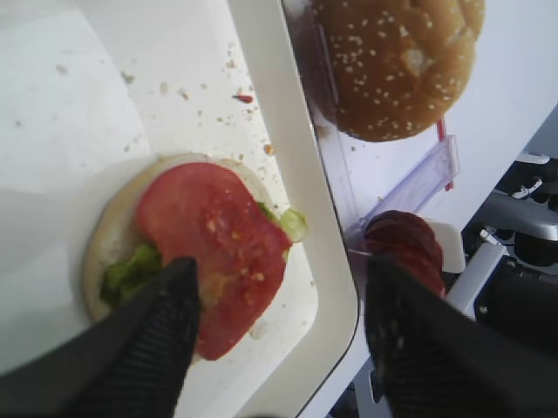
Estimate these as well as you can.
How far must the end effector move forward until its tips are level with the red tomato slice located at x=210, y=236?
about 0.044 meters
aligned with the red tomato slice located at x=210, y=236 within 0.04 meters?
yes
